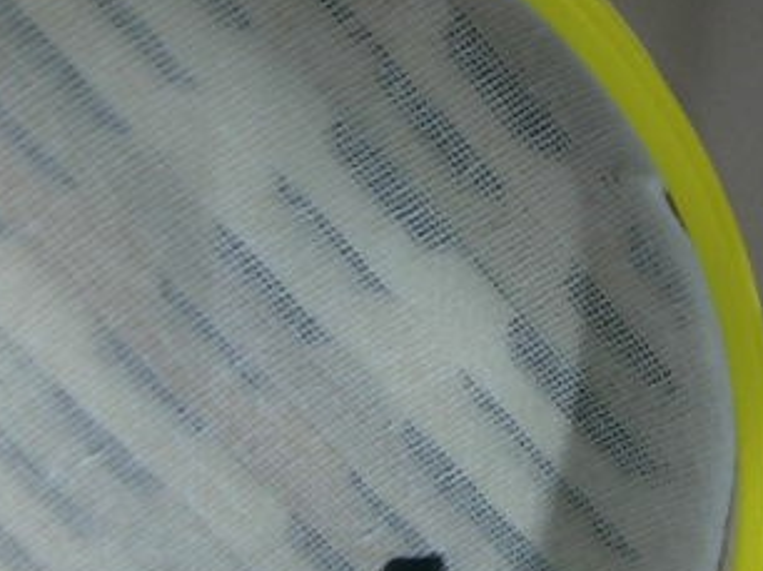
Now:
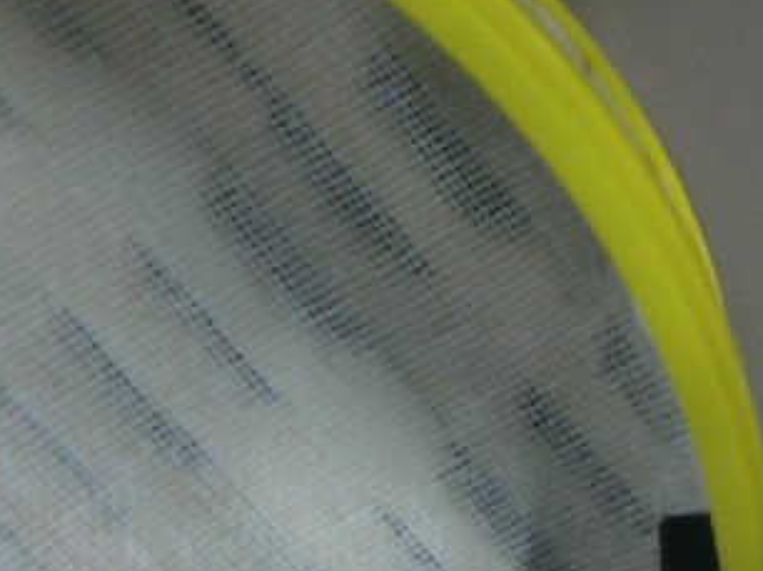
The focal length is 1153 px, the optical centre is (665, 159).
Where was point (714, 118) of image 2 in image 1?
[736, 77]
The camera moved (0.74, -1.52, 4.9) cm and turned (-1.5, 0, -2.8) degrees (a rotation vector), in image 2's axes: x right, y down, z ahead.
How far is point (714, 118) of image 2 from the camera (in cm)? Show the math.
Same point in image 1: (736, 77)
Lens distortion: small
With the camera's turn undone = (736, 77) rotated by (1.5, 0, 2.8) degrees = (741, 50)
Disparity in y = 50 - 118 = -68 px
Pixels from centre = 50 - 159 = -109 px
Depth = (focal length * move down - pixels from centre * move ahead) / disparity = (1153 * (-1.52) - (-109) * 4.9) / (-68) = (-1752.56 - (-534.1)) / (-68) = -1218.46 / (-68) = 17.9 cm
